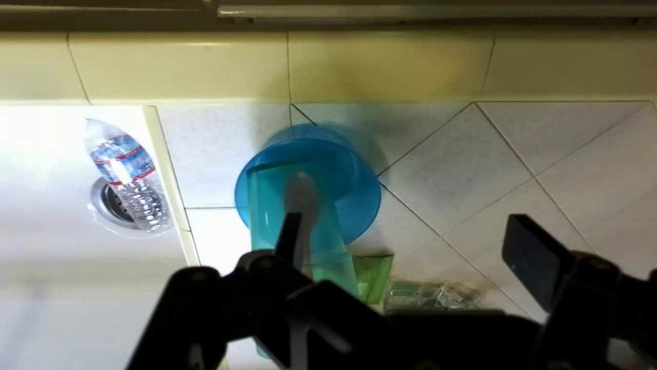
the plastic bottle at <125, 171> to the point at <503, 180> straight line = 0.453 m
the point at <377, 285> to the spoon-like utensil at <301, 198> straight line = 0.178 m
the point at <258, 127> to the point at <346, 93> straight line = 0.080 m
the point at <296, 164> to the point at <601, 94> straight line = 0.254 m
the plastic bottle at <125, 171> camera depth = 0.492 m
